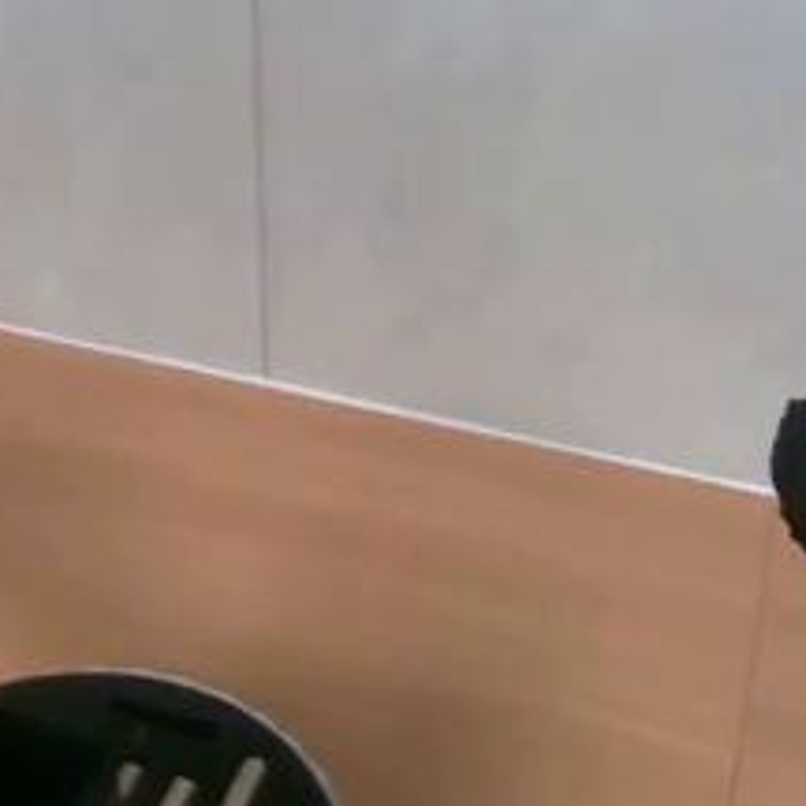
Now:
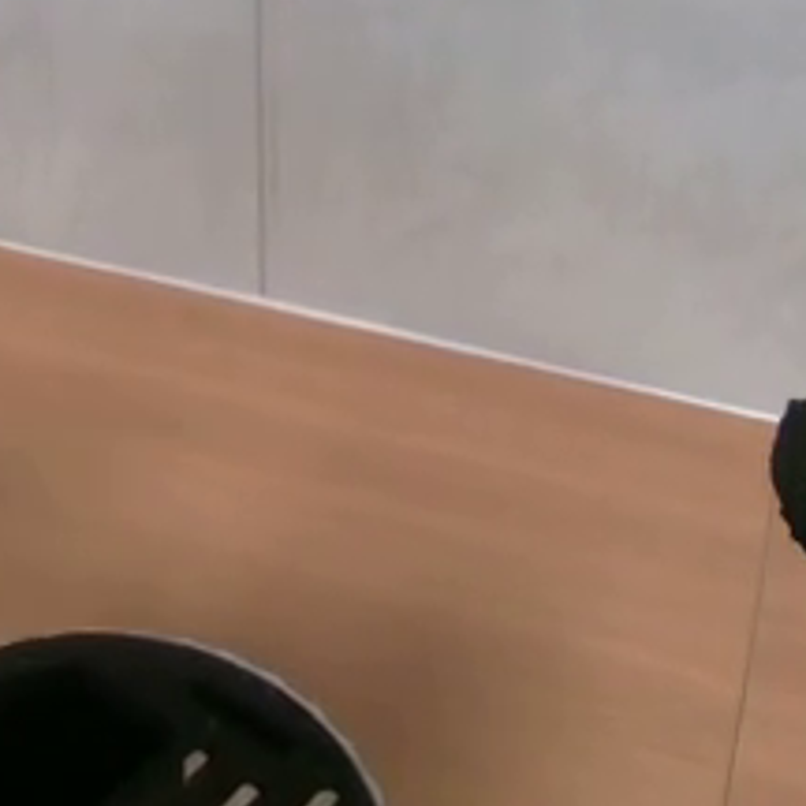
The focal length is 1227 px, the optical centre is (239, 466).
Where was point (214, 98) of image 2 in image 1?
[216, 187]
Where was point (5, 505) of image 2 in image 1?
[16, 581]
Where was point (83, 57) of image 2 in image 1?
[91, 149]
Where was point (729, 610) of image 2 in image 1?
[725, 678]
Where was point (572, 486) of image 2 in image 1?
[570, 558]
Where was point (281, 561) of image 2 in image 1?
[285, 634]
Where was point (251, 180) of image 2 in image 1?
[253, 264]
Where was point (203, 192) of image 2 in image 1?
[207, 275]
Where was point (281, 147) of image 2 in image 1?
[281, 232]
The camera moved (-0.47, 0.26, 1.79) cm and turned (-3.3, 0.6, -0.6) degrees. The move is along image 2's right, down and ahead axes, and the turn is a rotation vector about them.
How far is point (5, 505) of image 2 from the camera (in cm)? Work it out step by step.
Same point in image 1: (16, 581)
Lens distortion: small
With the camera's turn undone = (16, 581) rotated by (3.3, -0.6, 0.6) degrees = (3, 508)
Shift in y = 508 - 505 = 3 px, too small to triangulate
Depth by eye: about 68.5 cm
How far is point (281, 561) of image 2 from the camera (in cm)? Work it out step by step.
Same point in image 1: (285, 634)
Lens distortion: small
With the camera's turn undone = (285, 634) rotated by (3.3, -0.6, 0.6) degrees = (271, 563)
Shift in x = 271 - 281 = -10 px
Pixels from centre = 271 - 239 = 32 px
Depth = (focal length * move right - pixels from centre * move ahead) / shift = (1227 * (-0.47) - 32 * 1.79) / (-10) = (-576.69 - 57.28) / (-10) = -633.97 / (-10) = 63.4 cm
